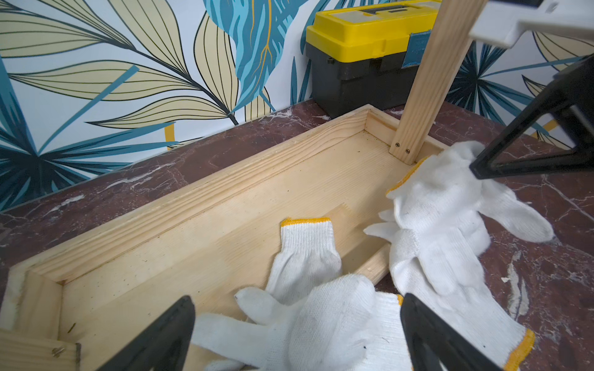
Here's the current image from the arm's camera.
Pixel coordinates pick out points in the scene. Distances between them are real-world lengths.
Input: How much distance lies between the spot at column 210, row 88 and the spot at column 235, row 139, point to point?
Output: Roughly 11.9cm.
Input: Let me know the depth of the spot at column 86, row 117.
Output: Roughly 37.0cm.
Input: Which is farther away in this picture, the spot at column 204, row 115 or the spot at column 432, row 218?
Output: The spot at column 204, row 115.
